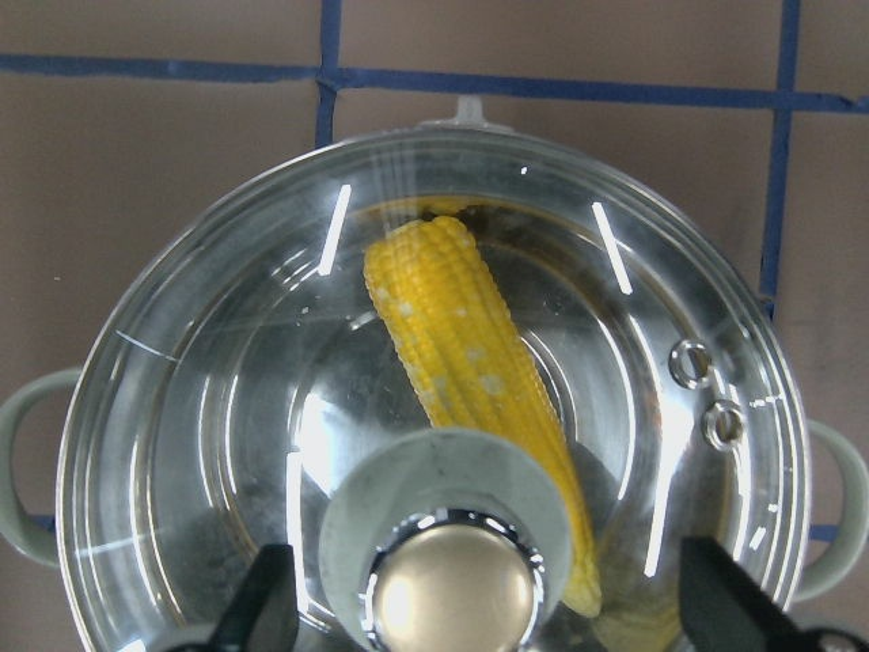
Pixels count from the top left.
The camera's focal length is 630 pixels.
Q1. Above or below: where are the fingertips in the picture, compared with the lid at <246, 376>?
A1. Below

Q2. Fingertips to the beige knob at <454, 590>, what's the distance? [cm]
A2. 2.0

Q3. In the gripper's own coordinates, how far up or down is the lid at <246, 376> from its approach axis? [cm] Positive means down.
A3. -2.7

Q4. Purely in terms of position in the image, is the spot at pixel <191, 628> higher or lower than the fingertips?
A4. Lower

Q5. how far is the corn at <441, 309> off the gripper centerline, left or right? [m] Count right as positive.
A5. -0.011

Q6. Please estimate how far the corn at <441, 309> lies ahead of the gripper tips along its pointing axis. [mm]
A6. 81

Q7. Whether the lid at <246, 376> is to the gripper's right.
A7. No

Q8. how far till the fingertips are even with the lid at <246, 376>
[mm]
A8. 112

